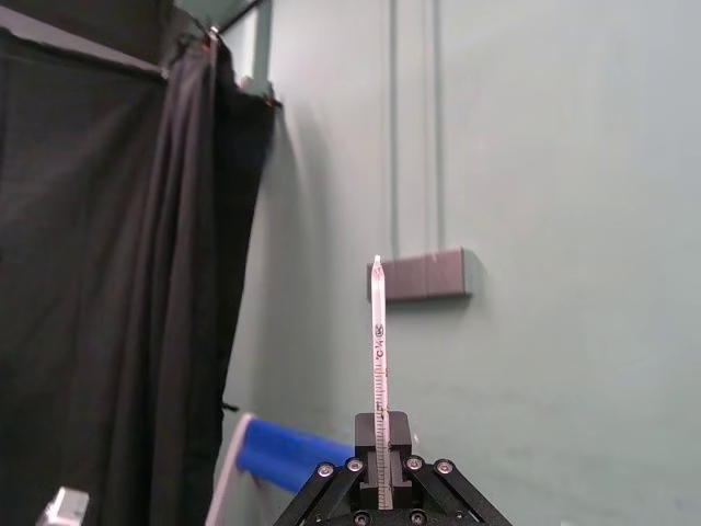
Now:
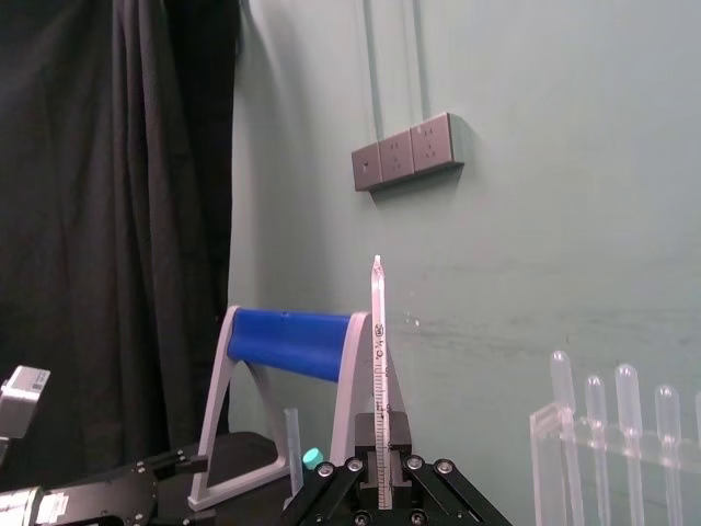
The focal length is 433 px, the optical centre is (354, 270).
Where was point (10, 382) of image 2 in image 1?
[54, 508]
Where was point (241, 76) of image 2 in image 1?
[268, 173]
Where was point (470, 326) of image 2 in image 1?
[469, 450]
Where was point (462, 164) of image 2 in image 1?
[471, 295]
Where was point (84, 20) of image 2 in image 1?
[137, 116]
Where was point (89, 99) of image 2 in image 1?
[127, 183]
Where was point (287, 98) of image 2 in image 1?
[310, 202]
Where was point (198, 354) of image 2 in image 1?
[193, 445]
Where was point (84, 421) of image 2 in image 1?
hidden
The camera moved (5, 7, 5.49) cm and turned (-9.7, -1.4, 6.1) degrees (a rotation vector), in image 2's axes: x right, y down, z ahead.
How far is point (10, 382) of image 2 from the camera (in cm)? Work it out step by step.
Match in image 1: (54, 508)
Lens distortion: small
With the camera's turn undone = (54, 508) rotated by (9.7, 1.4, -6.1) degrees = (112, 444)
Disparity in x = 112 - 10 = 102 px
Pixels from centre = 112 - 354 = -242 px
Depth = (focal length · move right - pixels from centre · move ahead) / disparity = (433 · 5 - (-242) · 5.49) / 102 = (2165 - (-1328.58)) / 102 = 3493.58 / 102 = 34.3 cm
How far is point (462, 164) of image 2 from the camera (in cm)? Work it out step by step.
Match in image 1: (471, 295)
Lens distortion: small
With the camera's turn undone = (471, 295) rotated by (9.7, 1.4, -6.1) degrees = (481, 208)
Disparity in y = 208 - 164 = 44 px
Pixels from centre = 208 - 270 = -62 px
Depth = (focal length · move down - pixels from centre · move ahead) / disparity = (433 · 7 - (-62) · 5.49) / 44 = (3031 - (-340.38)) / 44 = 3371.38 / 44 = 76.6 cm
